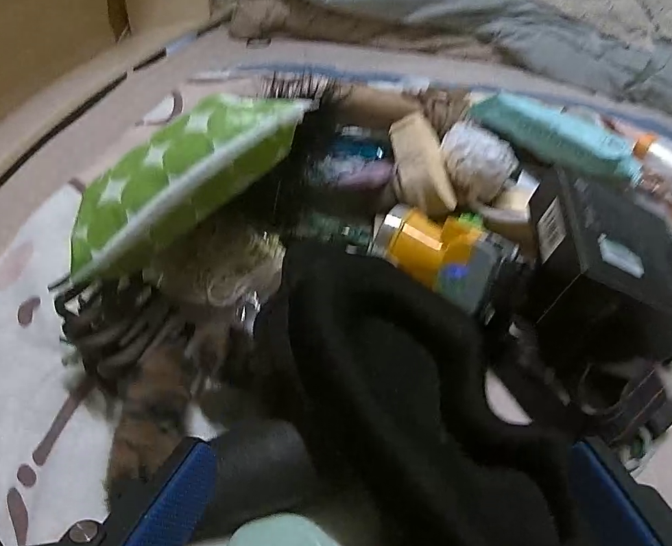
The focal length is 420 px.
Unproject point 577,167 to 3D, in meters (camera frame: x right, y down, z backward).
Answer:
(0.179, -0.086, -0.275)

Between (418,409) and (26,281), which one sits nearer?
(418,409)

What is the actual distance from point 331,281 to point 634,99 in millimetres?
789

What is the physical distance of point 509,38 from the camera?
25.14 inches

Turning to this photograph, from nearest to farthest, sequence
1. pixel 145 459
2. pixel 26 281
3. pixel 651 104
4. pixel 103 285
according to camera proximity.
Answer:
pixel 145 459
pixel 103 285
pixel 26 281
pixel 651 104

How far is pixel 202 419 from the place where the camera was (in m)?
0.206

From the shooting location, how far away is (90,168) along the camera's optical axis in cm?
36.0

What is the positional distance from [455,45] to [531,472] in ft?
2.496

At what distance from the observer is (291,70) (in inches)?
21.51

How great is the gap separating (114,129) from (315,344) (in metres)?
0.455

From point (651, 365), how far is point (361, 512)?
0.560 feet

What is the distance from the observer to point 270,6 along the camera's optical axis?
2.314ft

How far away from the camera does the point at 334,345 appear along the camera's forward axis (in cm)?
15.7

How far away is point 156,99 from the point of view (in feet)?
1.691

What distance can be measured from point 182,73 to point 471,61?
50.1 cm

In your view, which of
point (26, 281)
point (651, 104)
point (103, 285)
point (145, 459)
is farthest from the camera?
point (651, 104)

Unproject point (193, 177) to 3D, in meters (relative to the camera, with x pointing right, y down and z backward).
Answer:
(-0.067, -0.045, -0.186)

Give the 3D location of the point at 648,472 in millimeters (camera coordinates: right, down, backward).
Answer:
(165, 103, -159)

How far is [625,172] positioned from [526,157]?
8.5 cm

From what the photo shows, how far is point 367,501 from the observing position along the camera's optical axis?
167mm

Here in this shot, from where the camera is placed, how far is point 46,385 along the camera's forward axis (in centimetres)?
20.6

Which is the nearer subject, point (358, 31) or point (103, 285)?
point (103, 285)

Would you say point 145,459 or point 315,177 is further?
point 315,177
